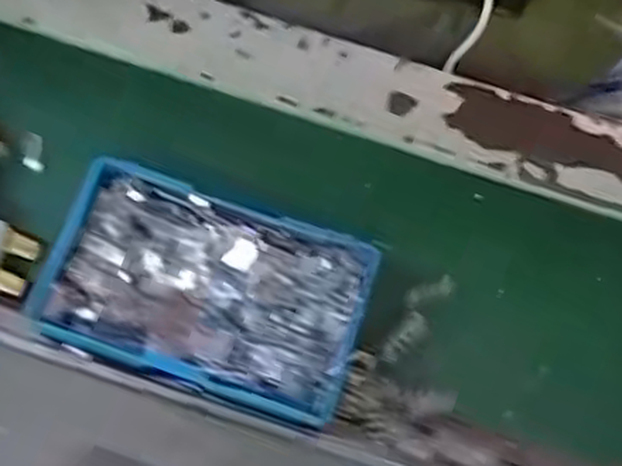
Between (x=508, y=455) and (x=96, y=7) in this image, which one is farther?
(x=96, y=7)

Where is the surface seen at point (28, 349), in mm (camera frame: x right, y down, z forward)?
(-103, 42, 309)

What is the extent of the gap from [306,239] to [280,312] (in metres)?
0.031

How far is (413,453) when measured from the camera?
0.312m

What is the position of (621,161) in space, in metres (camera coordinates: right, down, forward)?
(0.131, -0.030, 0.357)

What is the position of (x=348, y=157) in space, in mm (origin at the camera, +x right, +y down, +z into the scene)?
(18, -37, 412)

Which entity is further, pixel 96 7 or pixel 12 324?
pixel 96 7

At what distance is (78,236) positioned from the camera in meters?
0.318

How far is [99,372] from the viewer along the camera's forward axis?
0.311 meters

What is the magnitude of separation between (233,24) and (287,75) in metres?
0.033

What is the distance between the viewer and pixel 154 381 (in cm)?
31.6

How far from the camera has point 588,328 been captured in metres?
0.360

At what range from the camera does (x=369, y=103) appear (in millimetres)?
360

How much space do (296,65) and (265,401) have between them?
0.142 metres

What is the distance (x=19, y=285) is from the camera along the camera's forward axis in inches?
13.10

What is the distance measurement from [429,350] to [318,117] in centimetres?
10.7

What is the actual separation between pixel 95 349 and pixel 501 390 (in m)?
0.159

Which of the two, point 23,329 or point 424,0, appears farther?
point 424,0

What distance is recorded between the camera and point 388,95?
36.1 centimetres

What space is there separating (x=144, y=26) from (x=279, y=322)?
0.141 metres

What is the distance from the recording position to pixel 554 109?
36.4cm
